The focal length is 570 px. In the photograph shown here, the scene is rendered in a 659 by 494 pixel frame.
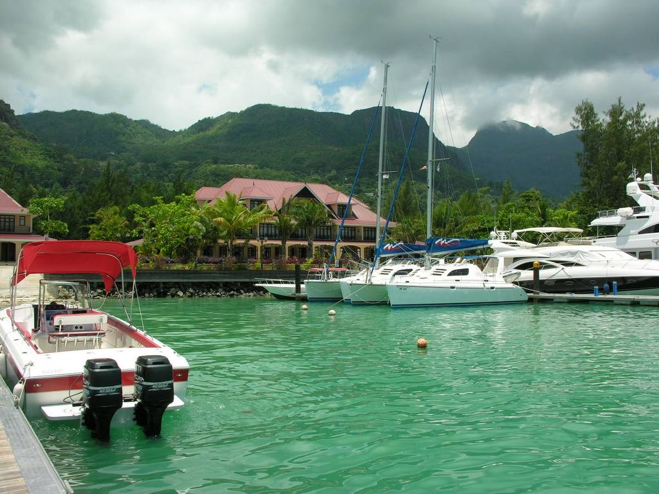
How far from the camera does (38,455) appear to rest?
6090 millimetres

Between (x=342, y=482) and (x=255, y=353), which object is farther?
(x=255, y=353)

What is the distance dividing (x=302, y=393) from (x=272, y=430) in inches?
93.1

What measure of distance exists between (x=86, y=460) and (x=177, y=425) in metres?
1.78

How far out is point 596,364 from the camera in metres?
14.3

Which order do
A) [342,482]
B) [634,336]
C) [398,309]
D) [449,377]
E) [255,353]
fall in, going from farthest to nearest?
[398,309] > [634,336] > [255,353] > [449,377] > [342,482]

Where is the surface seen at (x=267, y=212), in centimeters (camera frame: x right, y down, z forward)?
(-546, -303, 4997)

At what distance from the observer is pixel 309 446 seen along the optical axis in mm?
8336

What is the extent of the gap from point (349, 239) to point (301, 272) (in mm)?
14743

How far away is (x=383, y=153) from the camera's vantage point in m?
39.0

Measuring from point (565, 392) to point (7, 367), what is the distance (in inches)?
442

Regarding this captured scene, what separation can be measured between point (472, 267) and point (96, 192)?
55.7 metres

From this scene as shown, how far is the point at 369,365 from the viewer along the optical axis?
14.3 metres

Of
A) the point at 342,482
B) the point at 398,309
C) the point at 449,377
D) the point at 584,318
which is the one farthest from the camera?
the point at 398,309

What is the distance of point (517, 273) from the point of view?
119ft

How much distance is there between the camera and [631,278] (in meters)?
33.2

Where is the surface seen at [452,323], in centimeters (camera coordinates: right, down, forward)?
(513, 320, 2362)

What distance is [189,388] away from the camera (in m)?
11.8

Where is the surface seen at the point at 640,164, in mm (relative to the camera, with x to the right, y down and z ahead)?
(32071, -8523, 58531)

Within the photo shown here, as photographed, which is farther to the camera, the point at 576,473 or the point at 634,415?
the point at 634,415

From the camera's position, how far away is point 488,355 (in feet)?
51.9

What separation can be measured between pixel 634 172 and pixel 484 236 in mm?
21714
